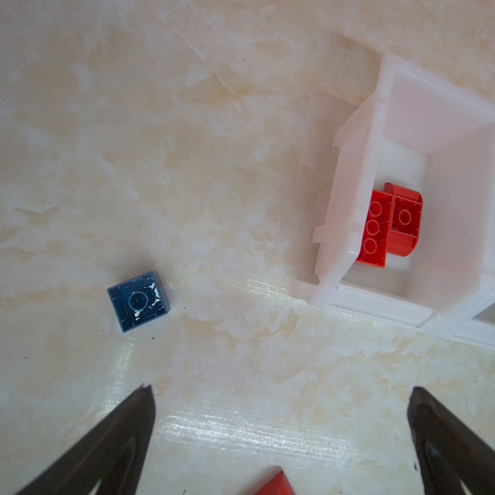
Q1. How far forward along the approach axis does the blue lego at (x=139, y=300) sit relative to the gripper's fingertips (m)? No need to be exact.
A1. 0.10m

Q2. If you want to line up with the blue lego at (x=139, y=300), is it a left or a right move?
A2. Left

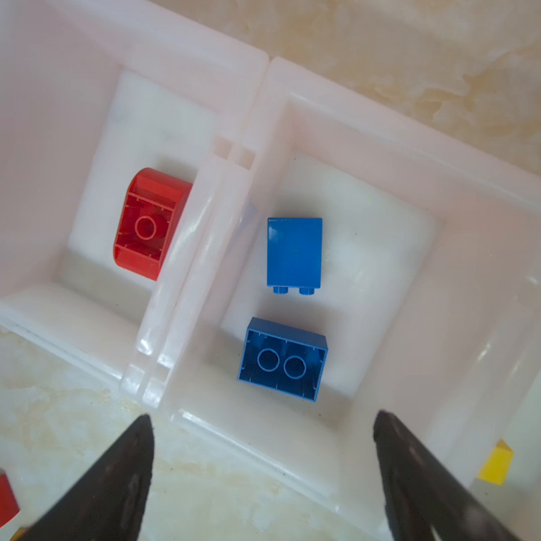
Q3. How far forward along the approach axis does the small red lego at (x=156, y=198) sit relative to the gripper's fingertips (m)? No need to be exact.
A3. 0.11m

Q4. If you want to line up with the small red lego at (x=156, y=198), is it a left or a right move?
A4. Left

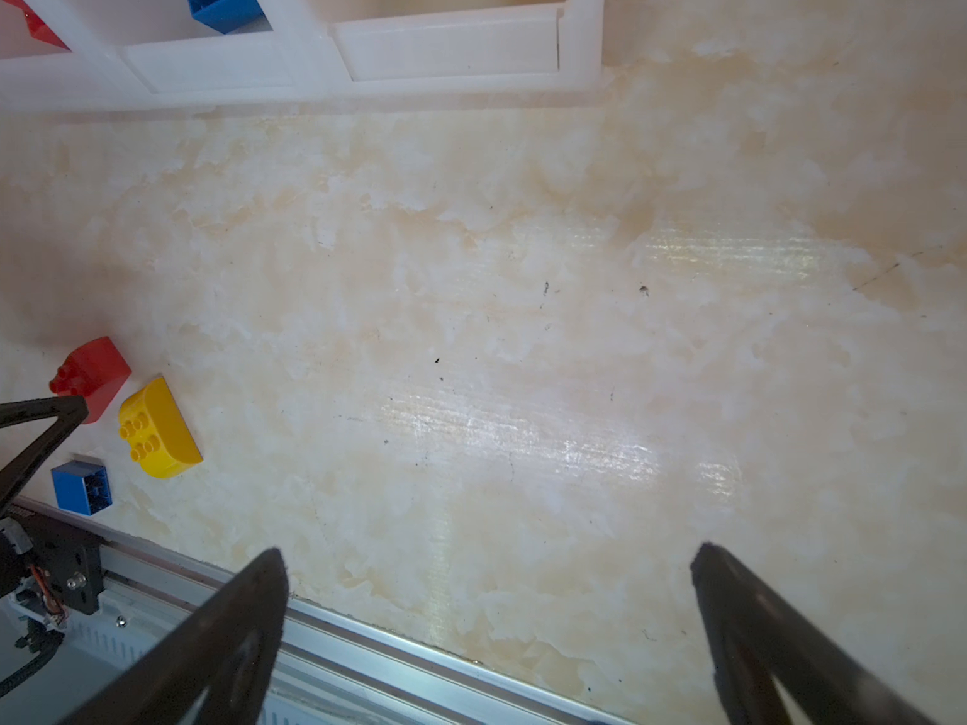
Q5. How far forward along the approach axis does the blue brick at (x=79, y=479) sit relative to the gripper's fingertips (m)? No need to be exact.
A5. 0.18m

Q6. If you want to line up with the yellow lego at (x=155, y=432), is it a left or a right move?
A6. Left

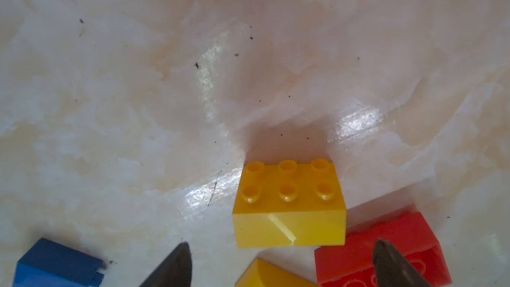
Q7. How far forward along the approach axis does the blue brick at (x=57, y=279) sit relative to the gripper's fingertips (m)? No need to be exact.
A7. 0.03m

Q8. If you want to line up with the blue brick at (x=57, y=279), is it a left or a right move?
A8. Left

